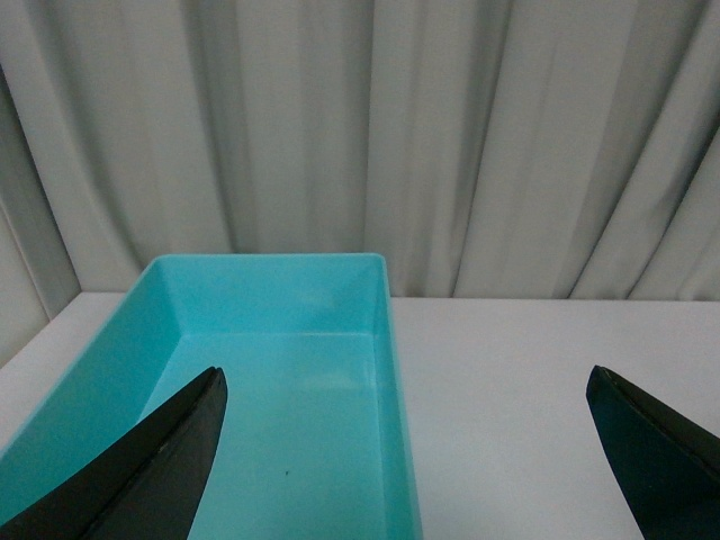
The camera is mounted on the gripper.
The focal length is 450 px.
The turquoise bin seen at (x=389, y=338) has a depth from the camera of 36 cm.
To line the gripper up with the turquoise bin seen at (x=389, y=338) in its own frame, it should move 2 cm to the right and 15 cm down.
